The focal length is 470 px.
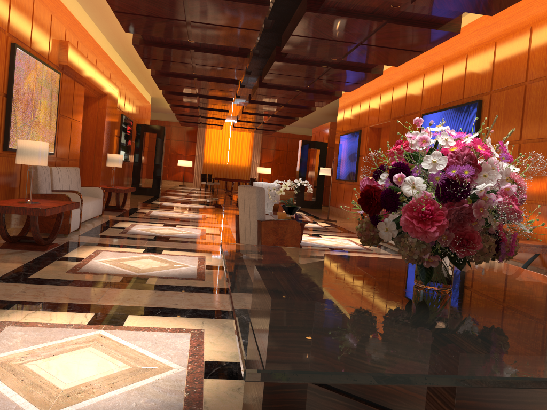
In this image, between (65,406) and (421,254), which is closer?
(421,254)

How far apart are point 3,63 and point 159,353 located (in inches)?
201

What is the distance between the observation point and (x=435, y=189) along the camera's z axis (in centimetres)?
161

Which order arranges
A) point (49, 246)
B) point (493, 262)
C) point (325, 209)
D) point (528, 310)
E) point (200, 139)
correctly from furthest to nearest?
point (200, 139)
point (325, 209)
point (49, 246)
point (493, 262)
point (528, 310)

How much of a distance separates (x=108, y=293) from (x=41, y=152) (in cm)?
235

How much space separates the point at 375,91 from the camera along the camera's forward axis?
12416mm

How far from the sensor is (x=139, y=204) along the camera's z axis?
12.8 metres

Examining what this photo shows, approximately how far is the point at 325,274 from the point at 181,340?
1.57 metres

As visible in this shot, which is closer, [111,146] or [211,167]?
[111,146]

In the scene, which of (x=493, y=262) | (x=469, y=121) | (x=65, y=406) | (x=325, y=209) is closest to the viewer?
(x=65, y=406)

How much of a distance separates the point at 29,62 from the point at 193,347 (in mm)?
5728

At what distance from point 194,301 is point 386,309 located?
2.82 meters

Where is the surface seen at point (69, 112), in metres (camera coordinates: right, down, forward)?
(-3.98, -1.43, 9.24)

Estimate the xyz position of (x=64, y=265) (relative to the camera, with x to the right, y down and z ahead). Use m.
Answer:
(-2.16, 0.82, 4.91)

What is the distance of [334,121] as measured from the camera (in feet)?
80.9

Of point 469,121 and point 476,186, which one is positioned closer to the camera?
point 476,186

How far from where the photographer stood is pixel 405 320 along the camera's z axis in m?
1.34

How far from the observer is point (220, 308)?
3.86 meters

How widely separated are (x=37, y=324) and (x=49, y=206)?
2569mm

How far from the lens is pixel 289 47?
26.1 ft

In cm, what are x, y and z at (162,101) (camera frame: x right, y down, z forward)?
(-531, -407, 2266)

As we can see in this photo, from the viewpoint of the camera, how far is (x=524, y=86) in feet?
21.2

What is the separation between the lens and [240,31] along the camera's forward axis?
7279 millimetres
